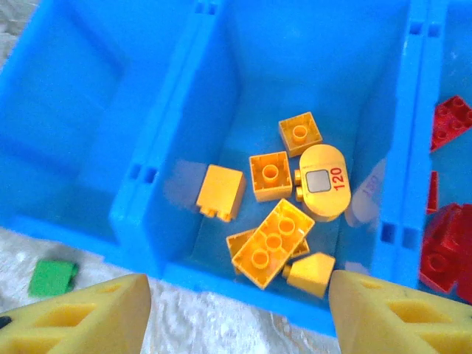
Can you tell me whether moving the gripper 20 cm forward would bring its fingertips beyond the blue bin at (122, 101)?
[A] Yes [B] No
[B]
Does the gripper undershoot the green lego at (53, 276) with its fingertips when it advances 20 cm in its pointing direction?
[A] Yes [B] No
[B]
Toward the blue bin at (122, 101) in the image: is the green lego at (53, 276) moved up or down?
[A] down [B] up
[B]
